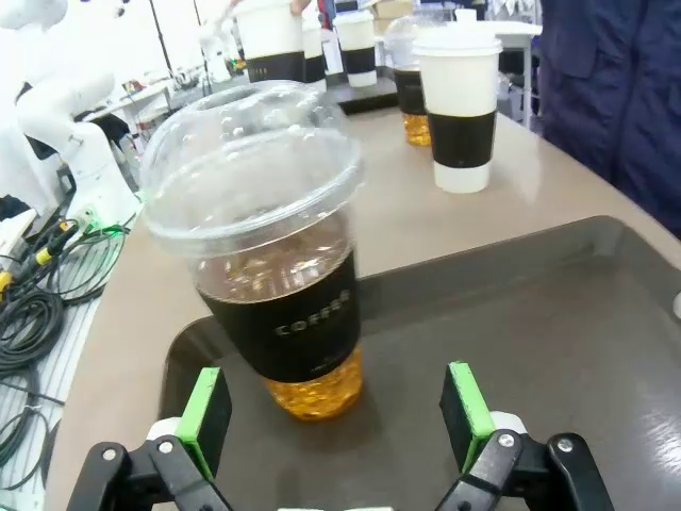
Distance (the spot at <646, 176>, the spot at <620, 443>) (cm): 36
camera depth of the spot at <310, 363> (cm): 17
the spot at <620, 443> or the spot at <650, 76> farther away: spot at <650, 76>
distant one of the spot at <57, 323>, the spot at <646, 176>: spot at <57, 323>
